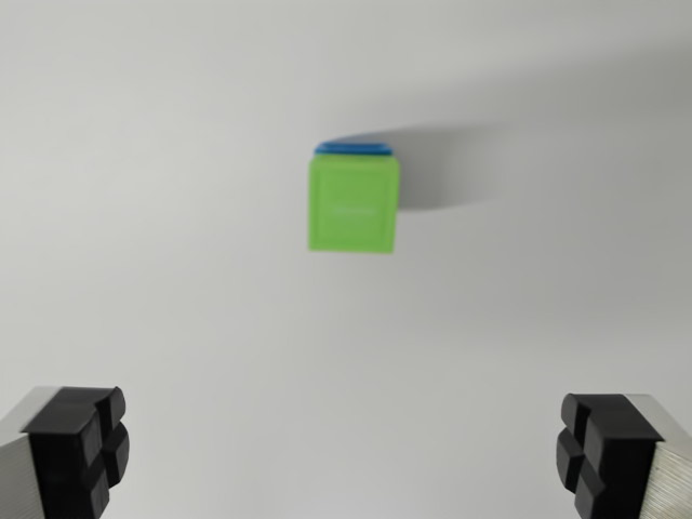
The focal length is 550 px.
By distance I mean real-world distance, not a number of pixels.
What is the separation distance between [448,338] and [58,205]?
12.99 inches

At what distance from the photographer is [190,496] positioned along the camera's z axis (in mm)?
507

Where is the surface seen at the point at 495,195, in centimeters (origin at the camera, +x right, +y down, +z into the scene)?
(11.0, -5.1, 42.6)

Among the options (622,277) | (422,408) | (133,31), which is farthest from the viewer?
(422,408)

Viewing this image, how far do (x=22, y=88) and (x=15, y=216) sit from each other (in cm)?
9.9

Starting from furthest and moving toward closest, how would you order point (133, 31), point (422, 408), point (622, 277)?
point (422, 408), point (622, 277), point (133, 31)

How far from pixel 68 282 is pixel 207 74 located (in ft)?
0.67

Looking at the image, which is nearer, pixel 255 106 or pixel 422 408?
pixel 255 106

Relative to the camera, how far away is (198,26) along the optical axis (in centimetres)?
39.4

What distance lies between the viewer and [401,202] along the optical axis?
0.43 m

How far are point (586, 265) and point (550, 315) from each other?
49 millimetres

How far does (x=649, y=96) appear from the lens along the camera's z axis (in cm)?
40.5

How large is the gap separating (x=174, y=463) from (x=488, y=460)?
28.2 cm

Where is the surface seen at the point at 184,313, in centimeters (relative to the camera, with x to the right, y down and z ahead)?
(-14.1, 4.3, 45.6)

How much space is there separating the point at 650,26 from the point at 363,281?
0.915 ft

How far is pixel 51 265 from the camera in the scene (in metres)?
0.45

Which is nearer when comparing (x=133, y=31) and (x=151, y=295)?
(x=133, y=31)

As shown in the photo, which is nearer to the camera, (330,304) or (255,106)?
(255,106)

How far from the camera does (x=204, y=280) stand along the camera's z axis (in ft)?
1.47

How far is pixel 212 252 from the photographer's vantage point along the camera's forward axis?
0.44 metres

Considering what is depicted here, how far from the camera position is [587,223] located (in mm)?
432

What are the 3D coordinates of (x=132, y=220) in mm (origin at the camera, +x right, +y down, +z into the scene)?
(-175, -32, 434)

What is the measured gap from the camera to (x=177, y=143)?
417 millimetres
